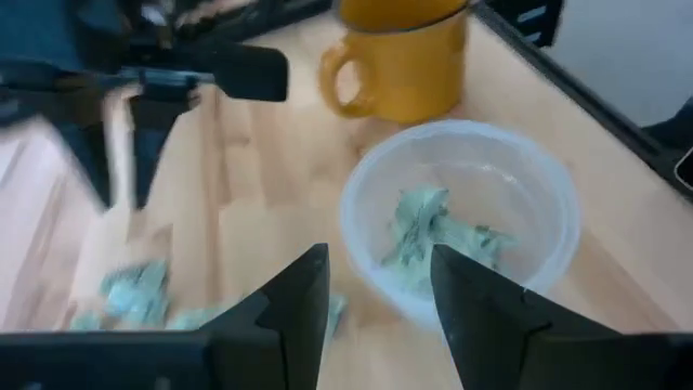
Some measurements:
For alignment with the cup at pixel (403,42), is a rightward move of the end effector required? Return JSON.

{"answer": true}

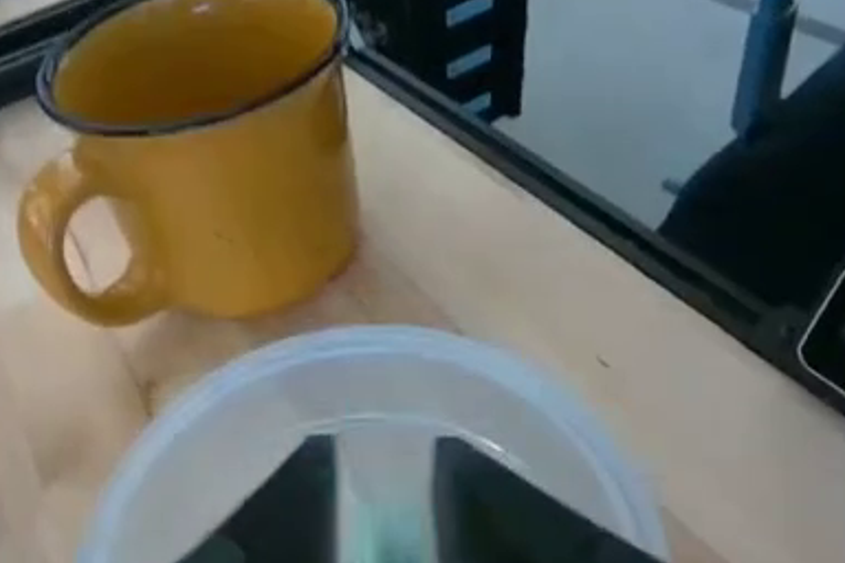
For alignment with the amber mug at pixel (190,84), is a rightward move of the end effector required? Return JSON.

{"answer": false}

